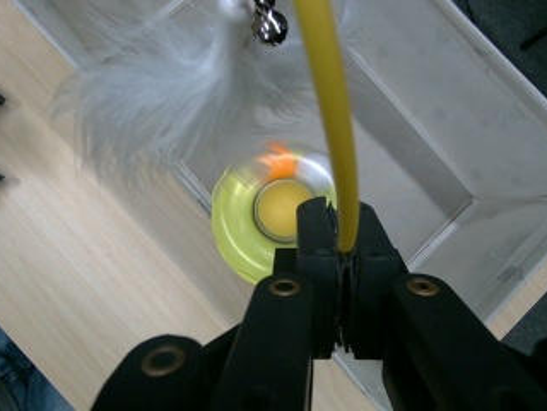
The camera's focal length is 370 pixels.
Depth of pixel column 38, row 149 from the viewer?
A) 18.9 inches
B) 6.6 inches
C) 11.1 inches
A
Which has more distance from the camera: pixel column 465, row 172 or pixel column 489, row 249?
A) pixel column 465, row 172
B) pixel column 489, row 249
A
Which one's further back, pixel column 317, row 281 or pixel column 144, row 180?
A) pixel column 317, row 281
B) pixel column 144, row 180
B
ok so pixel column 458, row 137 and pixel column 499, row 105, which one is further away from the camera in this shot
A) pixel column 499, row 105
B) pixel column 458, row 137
B
